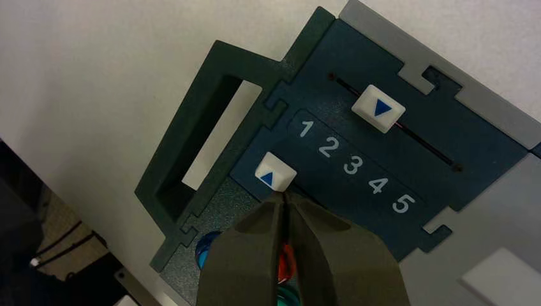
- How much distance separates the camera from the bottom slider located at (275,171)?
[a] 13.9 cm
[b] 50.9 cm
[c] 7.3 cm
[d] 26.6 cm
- [a]
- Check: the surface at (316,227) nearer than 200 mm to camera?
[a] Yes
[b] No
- [a]
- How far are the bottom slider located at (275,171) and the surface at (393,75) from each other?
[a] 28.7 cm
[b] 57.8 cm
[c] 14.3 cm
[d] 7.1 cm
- [d]
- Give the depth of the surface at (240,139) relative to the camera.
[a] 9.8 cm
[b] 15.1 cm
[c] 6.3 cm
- [b]
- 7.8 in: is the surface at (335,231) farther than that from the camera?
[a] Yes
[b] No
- [b]
